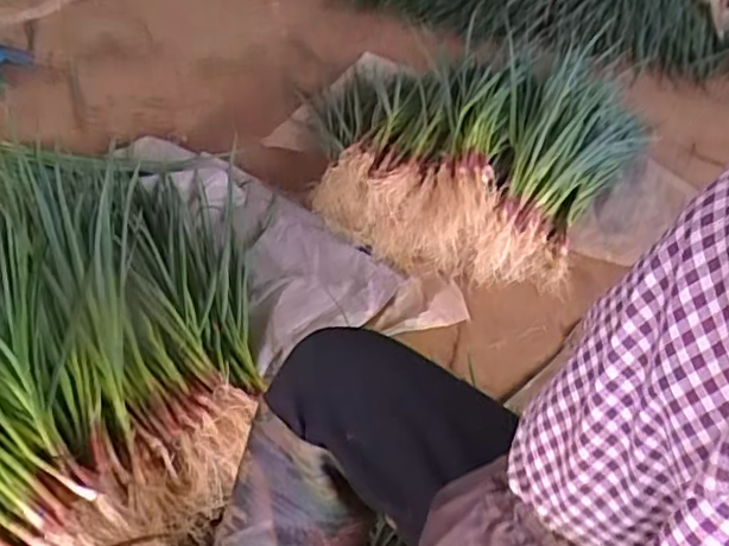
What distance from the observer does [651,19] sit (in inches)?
73.14

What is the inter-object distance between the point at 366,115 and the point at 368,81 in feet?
0.61

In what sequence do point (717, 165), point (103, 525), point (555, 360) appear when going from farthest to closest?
point (717, 165) → point (555, 360) → point (103, 525)

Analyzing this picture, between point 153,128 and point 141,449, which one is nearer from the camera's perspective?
point 141,449

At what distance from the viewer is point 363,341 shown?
0.57 m

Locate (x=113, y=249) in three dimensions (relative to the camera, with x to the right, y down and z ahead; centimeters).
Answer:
(-35.7, -3.3, 99.3)

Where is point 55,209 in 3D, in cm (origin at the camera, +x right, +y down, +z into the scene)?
(-46.1, -9.5, 104.0)

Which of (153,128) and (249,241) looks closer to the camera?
(249,241)

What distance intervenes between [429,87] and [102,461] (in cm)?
94.0

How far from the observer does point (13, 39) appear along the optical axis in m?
2.25

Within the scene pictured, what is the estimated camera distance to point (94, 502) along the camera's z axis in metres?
0.69

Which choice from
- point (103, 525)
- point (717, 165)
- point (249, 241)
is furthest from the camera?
point (717, 165)

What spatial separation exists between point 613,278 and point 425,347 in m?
0.38

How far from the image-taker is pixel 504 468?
0.40m

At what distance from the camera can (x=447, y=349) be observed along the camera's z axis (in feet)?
3.46

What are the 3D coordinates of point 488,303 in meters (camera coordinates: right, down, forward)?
(0.202, 0.049, 1.138)

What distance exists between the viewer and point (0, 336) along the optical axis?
0.78 m

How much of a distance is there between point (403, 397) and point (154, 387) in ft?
1.41

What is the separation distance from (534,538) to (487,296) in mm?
805

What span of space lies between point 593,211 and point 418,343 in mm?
497

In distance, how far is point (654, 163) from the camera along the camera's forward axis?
4.752ft

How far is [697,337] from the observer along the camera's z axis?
24.5cm

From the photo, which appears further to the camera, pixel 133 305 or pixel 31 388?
pixel 133 305
